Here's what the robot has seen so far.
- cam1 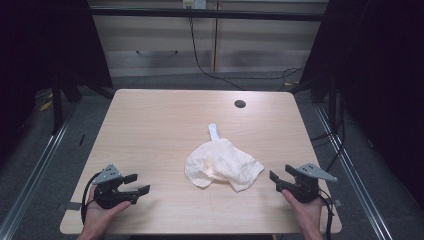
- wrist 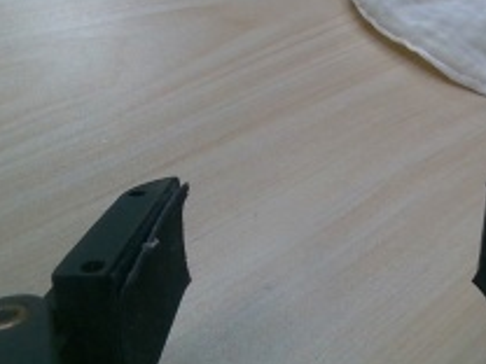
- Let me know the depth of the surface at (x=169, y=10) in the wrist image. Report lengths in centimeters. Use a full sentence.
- The scene depth at the surface at (x=169, y=10) in the wrist image is 22.1 cm.
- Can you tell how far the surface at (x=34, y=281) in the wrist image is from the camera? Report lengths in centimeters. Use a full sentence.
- The depth of the surface at (x=34, y=281) in the wrist image is 14.3 cm.
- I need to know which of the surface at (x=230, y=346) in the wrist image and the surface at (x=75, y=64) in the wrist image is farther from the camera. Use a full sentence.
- Comparing the surface at (x=75, y=64) in the wrist image and the surface at (x=230, y=346) in the wrist image, the more distant object is the surface at (x=75, y=64) in the wrist image.
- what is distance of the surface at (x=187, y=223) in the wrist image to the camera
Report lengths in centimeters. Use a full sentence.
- The scene depth at the surface at (x=187, y=223) in the wrist image is 15.9 cm.
